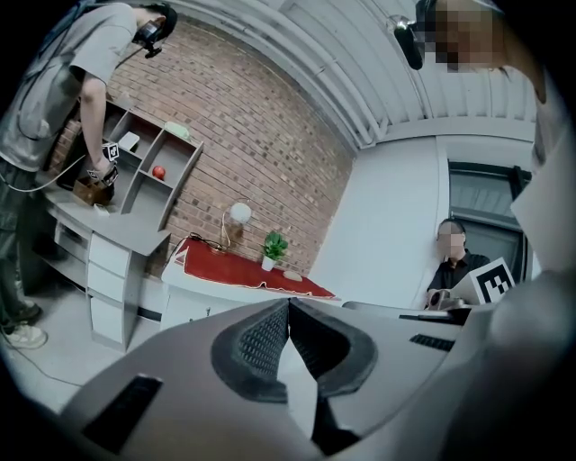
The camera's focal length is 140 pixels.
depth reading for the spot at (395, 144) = 51 in
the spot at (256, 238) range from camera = 44 in
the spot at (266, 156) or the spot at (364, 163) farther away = The spot at (364, 163)
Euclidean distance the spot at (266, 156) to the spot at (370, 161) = 54 in
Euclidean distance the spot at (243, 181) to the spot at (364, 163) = 62 in
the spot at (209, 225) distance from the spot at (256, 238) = 15 in
